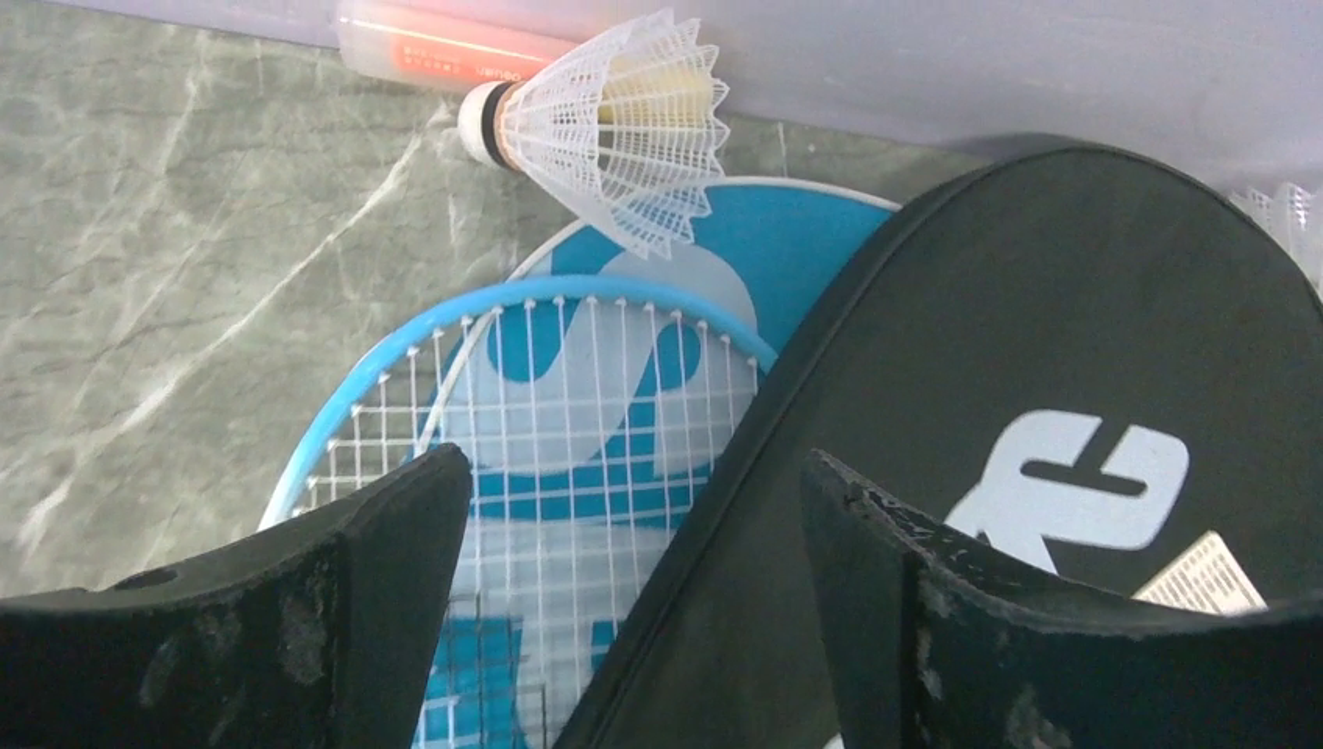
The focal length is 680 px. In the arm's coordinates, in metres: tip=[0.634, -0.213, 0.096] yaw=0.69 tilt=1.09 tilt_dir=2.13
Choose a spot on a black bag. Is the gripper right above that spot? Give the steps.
Black bag: at (1061, 312)
Going straight down, the gripper lands at: (595, 470)
Gap right in the picture ≈ 0.147 m
Gap up in the picture ≈ 0.054 m
Picture right, in the arm's axes = (cos(yaw), sin(yaw)) = (cos(0.69), sin(0.69)) = (0.771, 0.637)
Picture up, in the arm's axes = (-sin(yaw), cos(yaw)) = (-0.637, 0.771)
Move = gap right × picture right + gap up × picture up = 0.147 × (0.771, 0.637) + 0.054 × (-0.637, 0.771) = (0.079, 0.135) m
New position = tip + move = (0.634, -0.213) + (0.079, 0.135) = (0.713, -0.078) m
Distance to move = √(0.079² + 0.135²) = 0.156 m
Lined up (within 0.02 m)? 0.156 ≥ 0.02, so no
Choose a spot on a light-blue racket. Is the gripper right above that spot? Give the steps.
Light-blue racket: at (531, 406)
Going straight down, the gripper lands at: (595, 470)
Gap right in the picture ≈ -0.020 m
Gap up in the picture ≈ 0.019 m
Picture right, in the arm's axes = (cos(yaw), sin(yaw)) = (cos(0.69), sin(0.69)) = (0.771, 0.637)
Picture up, in the arm's axes = (-sin(yaw), cos(yaw)) = (-0.637, 0.771)
Move = gap right × picture right + gap up × picture up = -0.020 × (0.771, 0.637) + 0.019 × (-0.637, 0.771) = (-0.028, 0.002) m
New position = tip + move = (0.634, -0.213) + (-0.028, 0.002) = (0.606, -0.211) m
Distance to move = √((-0.028)² + 0.002²) = 0.028 m
Lined up (within 0.02 m)? 0.028 ≥ 0.02, so no
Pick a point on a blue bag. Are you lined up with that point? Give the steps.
Blue bag: at (765, 234)
Going straight down, the gripper lands at: (595, 470)
Gap right in the picture ≈ 0.051 m
Gap up in the picture ≈ 0.076 m
Picture right, in the arm's axes = (cos(yaw), sin(yaw)) = (cos(0.69), sin(0.69)) = (0.771, 0.637)
Picture up, in the arm's axes = (-sin(yaw), cos(yaw)) = (-0.637, 0.771)
Move = gap right × picture right + gap up × picture up = 0.051 × (0.771, 0.637) + 0.076 × (-0.637, 0.771) = (-0.009, 0.091) m
New position = tip + move = (0.634, -0.213) + (-0.009, 0.091) = (0.625, -0.122) m
Distance to move = √((-0.009)² + 0.091²) = 0.091 m
Lined up (within 0.02 m)? 0.091 ≥ 0.02, so no
